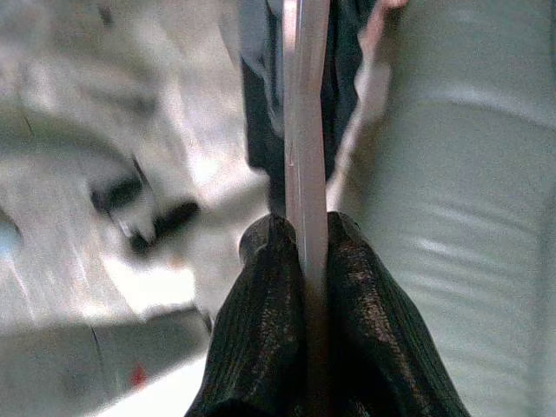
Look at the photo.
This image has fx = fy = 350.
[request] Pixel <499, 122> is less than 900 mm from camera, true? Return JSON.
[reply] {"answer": true}
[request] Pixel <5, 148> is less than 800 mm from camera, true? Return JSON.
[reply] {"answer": true}
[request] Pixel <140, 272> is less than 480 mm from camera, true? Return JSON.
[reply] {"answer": false}
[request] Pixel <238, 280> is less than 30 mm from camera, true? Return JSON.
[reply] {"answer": false}
